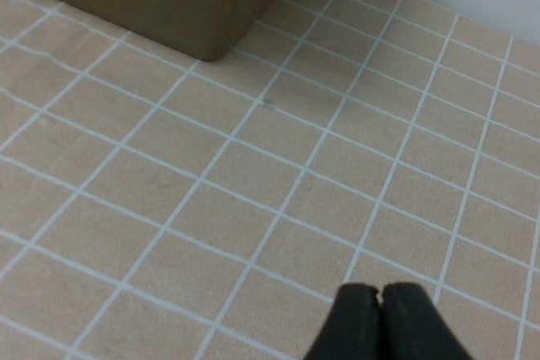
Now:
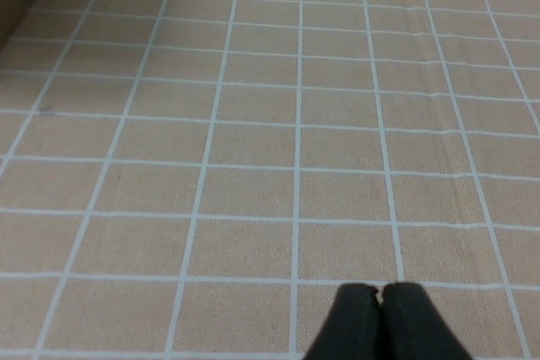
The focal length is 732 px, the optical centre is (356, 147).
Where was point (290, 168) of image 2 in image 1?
[449, 231]
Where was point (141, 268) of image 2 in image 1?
[307, 280]
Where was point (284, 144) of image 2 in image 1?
[451, 206]
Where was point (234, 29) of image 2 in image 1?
[439, 72]
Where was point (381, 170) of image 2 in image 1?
[526, 263]
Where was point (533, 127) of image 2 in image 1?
out of view
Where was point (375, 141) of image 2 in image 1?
[530, 231]
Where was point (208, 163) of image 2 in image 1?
[382, 201]
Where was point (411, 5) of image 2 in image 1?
out of view
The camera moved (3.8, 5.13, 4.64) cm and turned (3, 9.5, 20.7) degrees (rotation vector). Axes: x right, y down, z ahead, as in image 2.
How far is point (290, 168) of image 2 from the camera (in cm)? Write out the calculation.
Match in image 1: (449, 231)
Lens distortion: small
Without the rotation = (449, 231) rotated by (-3, -9.5, -20.7) degrees = (360, 252)
Shift in y = 252 - 168 = 84 px
Pixels from centre = 252 - 147 = 105 px
Depth = (focal length * move down - pixels from centre * move ahead) / shift = (732 * 5.13 - 105 * 4.64) / 84 = (3755.16 - 487.2) / 84 = 3267.96 / 84 = 38.9 cm
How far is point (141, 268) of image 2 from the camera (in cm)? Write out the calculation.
Match in image 1: (307, 280)
Lens distortion: small
Without the rotation = (307, 280) rotated by (-3, -9.5, -20.7) degrees = (243, 353)
Shift in x = 243 - 141 = 102 px
Pixels from centre = 243 - 356 = -113 px
Depth = (focal length * move right - pixels from centre * move ahead) / shift = (732 * 3.8 - (-113) * 4.64) / 102 = (2781.6 - (-524.32)) / 102 = 3305.92 / 102 = 32.4 cm
